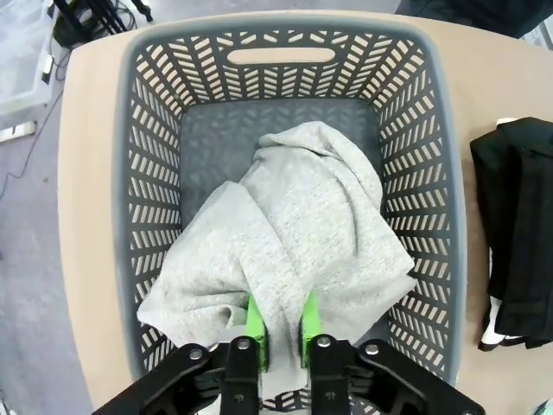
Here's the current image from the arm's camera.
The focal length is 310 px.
Operator: What's the extra depth of point column 73, row 269 beyond the grey lattice basket seen at column 142, row 173? [cm]
Robot: 8.2 centimeters
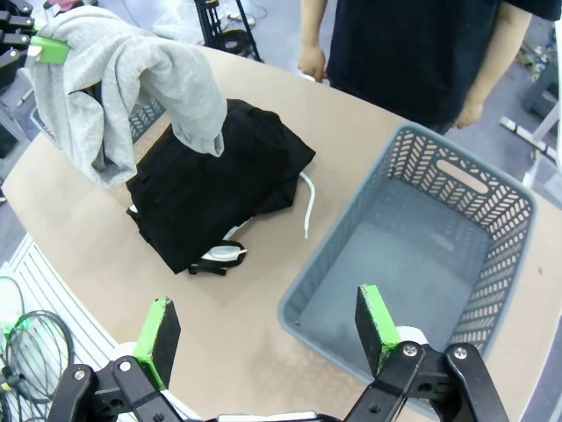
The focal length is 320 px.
Operator: What's the extra depth of point column 396, row 97 beyond point column 436, row 157? [cm]
Robot: 22.8 centimeters
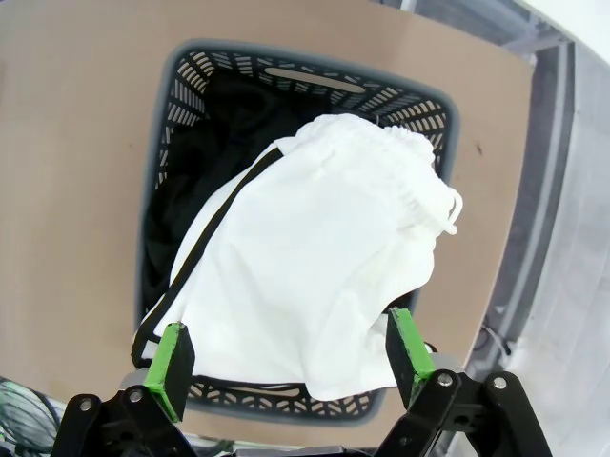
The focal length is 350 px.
Operator: What's the extra depth of point column 555, row 86 beyond point column 593, row 261? [cm]
Robot: 17.6 centimeters
